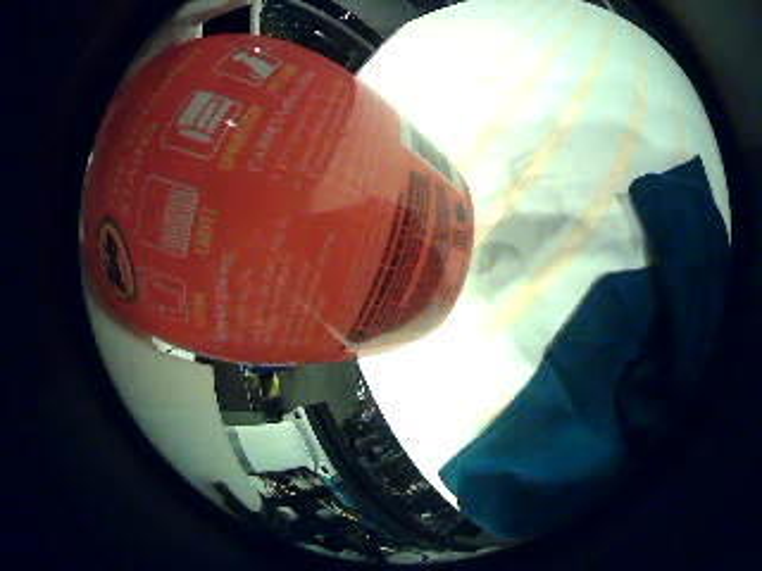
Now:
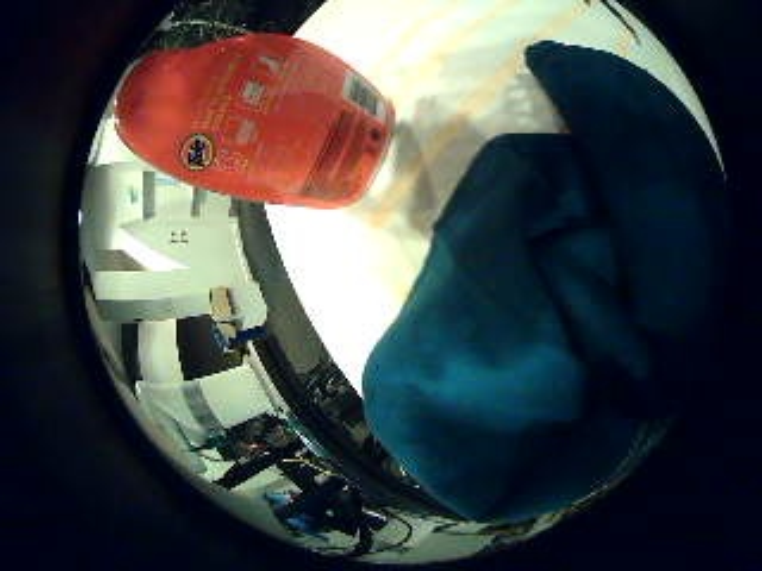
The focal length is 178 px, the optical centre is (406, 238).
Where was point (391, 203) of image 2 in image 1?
[497, 322]
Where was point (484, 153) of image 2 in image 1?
[596, 299]
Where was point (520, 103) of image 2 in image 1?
[618, 232]
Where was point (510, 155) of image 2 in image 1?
[618, 310]
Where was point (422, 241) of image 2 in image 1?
[525, 361]
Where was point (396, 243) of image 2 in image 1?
[498, 360]
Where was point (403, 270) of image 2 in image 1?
[502, 383]
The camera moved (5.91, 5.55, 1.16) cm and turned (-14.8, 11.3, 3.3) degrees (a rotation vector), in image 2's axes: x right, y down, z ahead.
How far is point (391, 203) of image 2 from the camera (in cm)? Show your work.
Match in image 1: (497, 322)
Lens distortion: too large to triangulate
Depth by eye: about 13.8 cm
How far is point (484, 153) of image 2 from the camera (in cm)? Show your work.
Match in image 1: (596, 299)
Lens distortion: too large to triangulate
Depth by eye: about 8.7 cm
